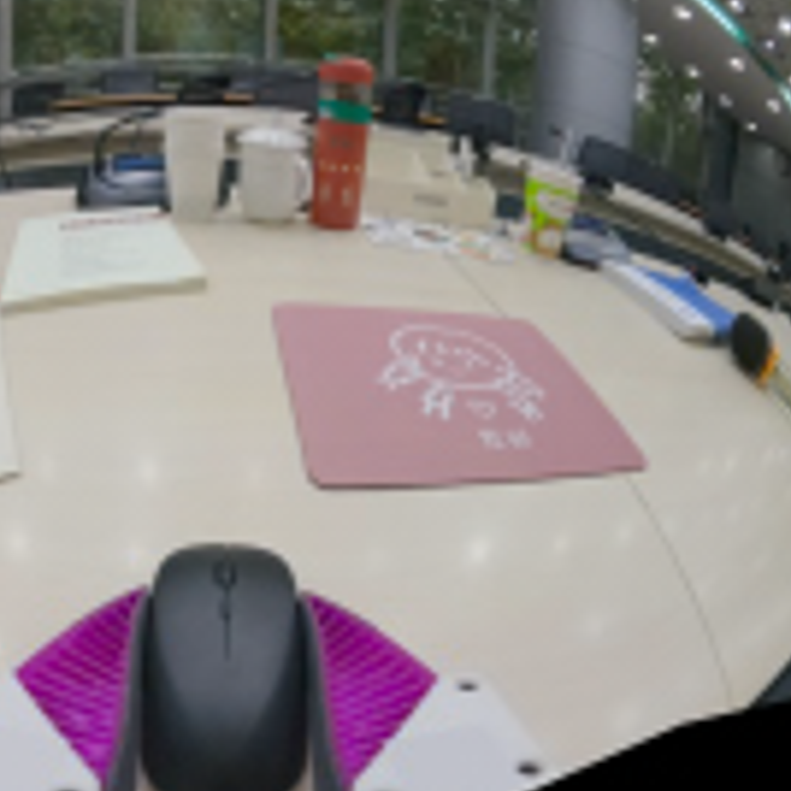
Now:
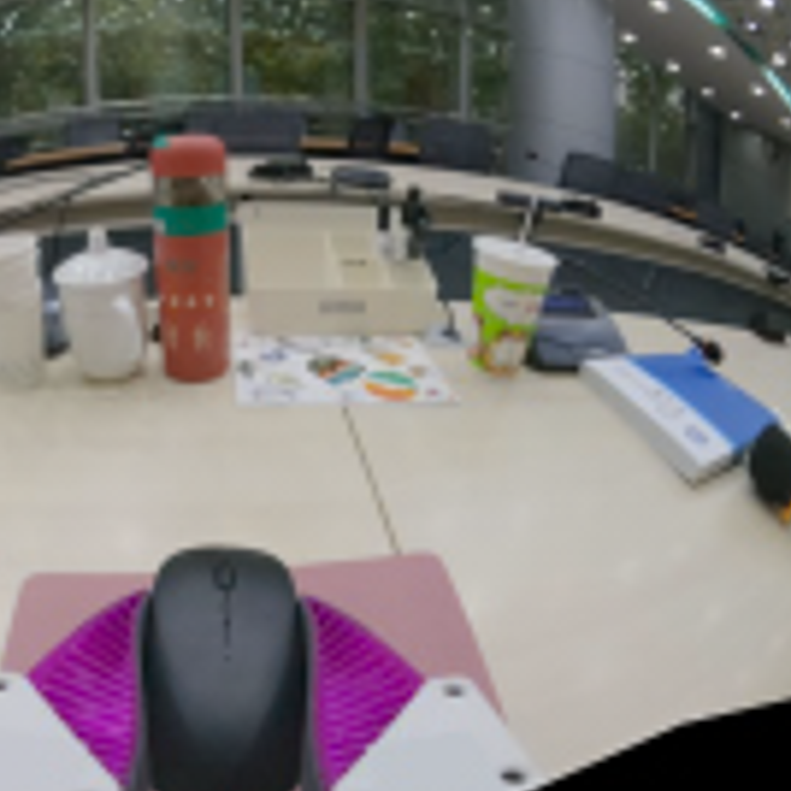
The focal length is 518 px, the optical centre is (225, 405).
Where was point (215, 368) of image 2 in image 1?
[351, 222]
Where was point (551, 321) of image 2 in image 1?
[578, 234]
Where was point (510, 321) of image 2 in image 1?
[553, 216]
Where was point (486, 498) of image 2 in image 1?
[551, 307]
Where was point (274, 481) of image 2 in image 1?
[417, 278]
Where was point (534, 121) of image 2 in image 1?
[553, 106]
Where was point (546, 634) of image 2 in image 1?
[606, 368]
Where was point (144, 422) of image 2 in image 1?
[311, 244]
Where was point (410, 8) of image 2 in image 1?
out of view
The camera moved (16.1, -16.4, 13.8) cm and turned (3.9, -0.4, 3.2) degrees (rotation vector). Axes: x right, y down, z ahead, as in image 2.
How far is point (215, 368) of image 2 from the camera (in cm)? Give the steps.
Same point in image 1: (351, 222)
Lens distortion: too large to triangulate
Depth by eye ≈ 48.6 cm
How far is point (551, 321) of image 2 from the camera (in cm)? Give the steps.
Same point in image 1: (578, 234)
Lens distortion: too large to triangulate
Depth by eye ≈ 52.4 cm
